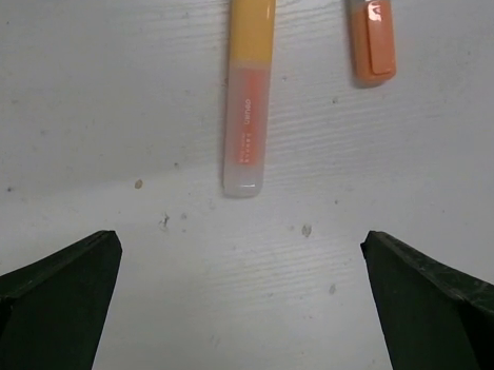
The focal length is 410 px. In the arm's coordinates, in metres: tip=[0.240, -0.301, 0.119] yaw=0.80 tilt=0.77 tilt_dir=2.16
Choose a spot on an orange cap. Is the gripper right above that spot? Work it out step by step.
Orange cap: pixel (371, 10)
Spot straight below the gripper: (214, 197)
Error right in the image ≈ 0.090 m
Error up in the image ≈ 0.108 m
Image right, in the arm's axes = (cos(yaw), sin(yaw)) = (cos(0.80), sin(0.80)) = (0.697, 0.717)
Image up, in the arm's axes = (-sin(yaw), cos(yaw)) = (-0.717, 0.697)
Move = error right · image right + error up · image up = 0.090 · (0.697, 0.717) + 0.108 · (-0.717, 0.697) = (-0.015, 0.140) m
Goal = tip + move = (0.240, -0.301) + (-0.015, 0.140) = (0.225, -0.161) m
Distance to move = √((-0.015)² + 0.140²) = 0.141 m
Lined up (within 0.02 m)? 0.141 ≥ 0.02, so no
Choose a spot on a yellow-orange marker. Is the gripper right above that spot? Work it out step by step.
Yellow-orange marker: pixel (247, 90)
Spot straight below the gripper: (214, 197)
Error right in the image ≈ 0.017 m
Error up in the image ≈ 0.063 m
Image right, in the arm's axes = (cos(yaw), sin(yaw)) = (cos(0.80), sin(0.80)) = (0.697, 0.717)
Image up, in the arm's axes = (-sin(yaw), cos(yaw)) = (-0.717, 0.697)
Move = error right · image right + error up · image up = 0.017 · (0.697, 0.717) + 0.063 · (-0.717, 0.697) = (-0.033, 0.056) m
Goal = tip + move = (0.240, -0.301) + (-0.033, 0.056) = (0.207, -0.245) m
Distance to move = √((-0.033)² + 0.056²) = 0.065 m
Lined up (within 0.02 m)? 0.065 ≥ 0.02, so no
